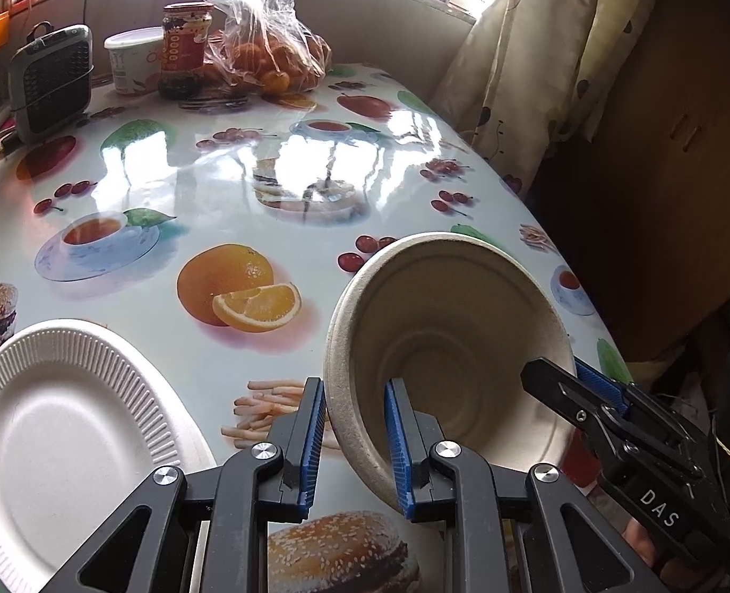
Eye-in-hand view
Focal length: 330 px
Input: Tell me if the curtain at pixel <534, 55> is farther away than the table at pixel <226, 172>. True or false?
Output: True
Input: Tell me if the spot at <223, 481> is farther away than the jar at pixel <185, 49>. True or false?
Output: False
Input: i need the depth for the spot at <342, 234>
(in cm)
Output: 25.4 centimeters
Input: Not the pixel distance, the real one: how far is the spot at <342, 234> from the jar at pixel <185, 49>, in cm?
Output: 32.3 centimeters
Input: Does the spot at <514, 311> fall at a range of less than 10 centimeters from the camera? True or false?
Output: False
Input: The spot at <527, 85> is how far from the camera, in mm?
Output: 459 millimeters
